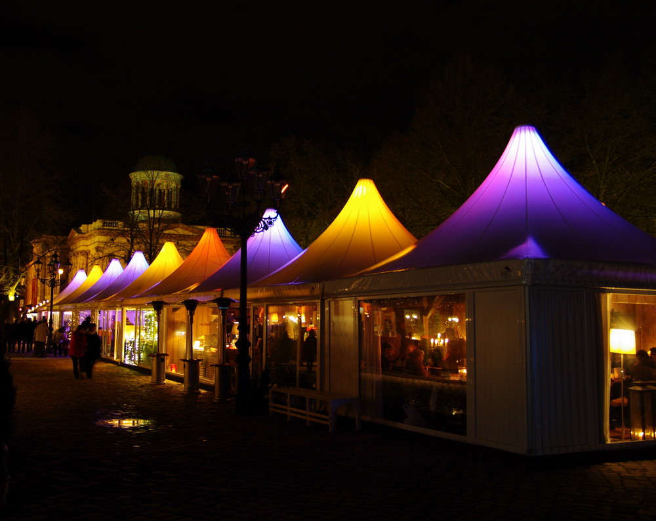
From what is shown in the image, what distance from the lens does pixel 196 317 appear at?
1862 centimetres

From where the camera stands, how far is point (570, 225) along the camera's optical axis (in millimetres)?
8945

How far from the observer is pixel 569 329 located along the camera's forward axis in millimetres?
8000

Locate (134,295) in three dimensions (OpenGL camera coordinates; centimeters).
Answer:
(-699, -127, -2427)

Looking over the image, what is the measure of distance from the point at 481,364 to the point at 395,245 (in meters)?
5.35

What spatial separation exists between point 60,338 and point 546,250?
26968 millimetres

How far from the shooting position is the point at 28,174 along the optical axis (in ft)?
132

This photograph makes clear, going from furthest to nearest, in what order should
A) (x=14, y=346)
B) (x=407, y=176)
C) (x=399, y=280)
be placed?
(x=14, y=346) → (x=407, y=176) → (x=399, y=280)

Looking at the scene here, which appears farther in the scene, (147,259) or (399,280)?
(147,259)

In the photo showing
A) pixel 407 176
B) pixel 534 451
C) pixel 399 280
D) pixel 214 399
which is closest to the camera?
pixel 534 451

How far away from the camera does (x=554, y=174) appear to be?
10.0 meters

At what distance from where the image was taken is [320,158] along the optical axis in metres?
33.8

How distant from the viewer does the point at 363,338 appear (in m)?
10.9

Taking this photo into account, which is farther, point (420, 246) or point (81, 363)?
point (81, 363)

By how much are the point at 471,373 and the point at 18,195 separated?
123 feet

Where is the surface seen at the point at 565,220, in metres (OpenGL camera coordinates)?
(3.19, 0.53, -9.04)

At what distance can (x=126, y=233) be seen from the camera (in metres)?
45.6

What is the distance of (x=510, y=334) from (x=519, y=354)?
275 mm

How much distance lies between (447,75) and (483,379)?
2003cm

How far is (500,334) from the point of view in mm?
8164

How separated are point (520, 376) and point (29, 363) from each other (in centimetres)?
2216

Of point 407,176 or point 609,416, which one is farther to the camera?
point 407,176

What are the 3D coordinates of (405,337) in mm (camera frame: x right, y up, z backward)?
(1177, -1167, -10188)
